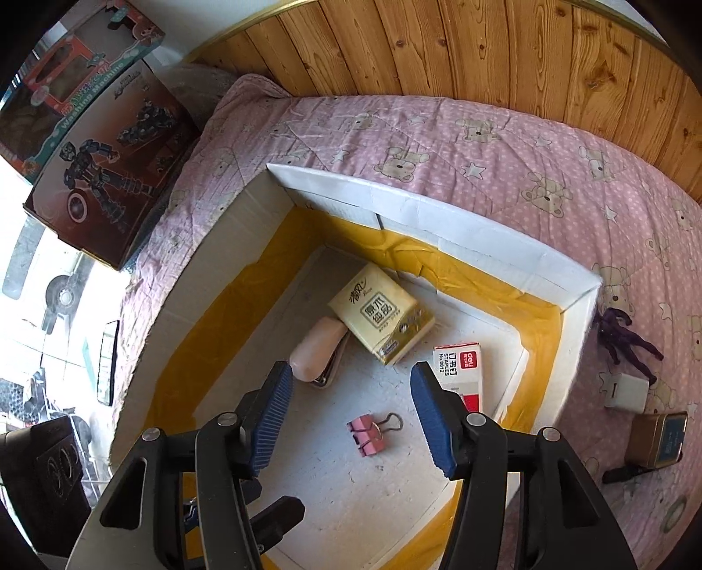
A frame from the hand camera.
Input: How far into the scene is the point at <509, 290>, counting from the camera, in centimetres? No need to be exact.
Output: About 14 centimetres
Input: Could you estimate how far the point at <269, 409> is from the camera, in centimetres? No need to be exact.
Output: About 9 centimetres
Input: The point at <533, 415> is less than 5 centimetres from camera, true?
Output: No
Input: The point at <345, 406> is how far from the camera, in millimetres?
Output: About 216 millimetres
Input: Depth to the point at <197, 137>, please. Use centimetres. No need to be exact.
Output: About 56 centimetres
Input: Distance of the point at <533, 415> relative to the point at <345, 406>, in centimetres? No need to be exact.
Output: About 15 centimetres
